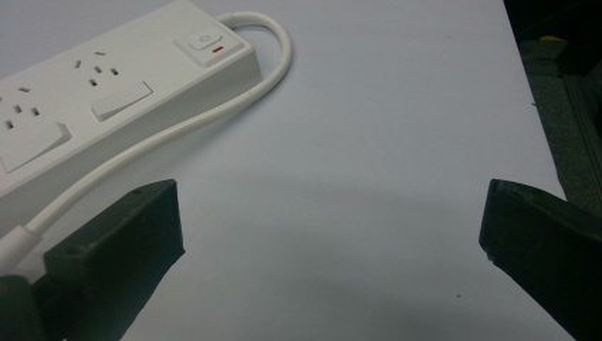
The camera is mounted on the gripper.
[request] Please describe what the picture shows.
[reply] The picture shows a white power strip and its cable lying on a pale surface, with two dark gripper fingers visible at the lower left and lower right edges.
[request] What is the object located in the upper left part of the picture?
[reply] It is a white power strip with sockets and switches.
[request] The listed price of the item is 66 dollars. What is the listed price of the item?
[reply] The listed price of the item is 66 dollars.
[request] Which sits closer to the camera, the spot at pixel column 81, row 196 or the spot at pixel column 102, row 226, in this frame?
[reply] the spot at pixel column 102, row 226
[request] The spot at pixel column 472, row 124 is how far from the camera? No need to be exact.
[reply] 168 millimetres
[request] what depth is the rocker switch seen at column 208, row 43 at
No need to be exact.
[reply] 179 millimetres
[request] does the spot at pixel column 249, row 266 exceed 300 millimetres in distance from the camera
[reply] no
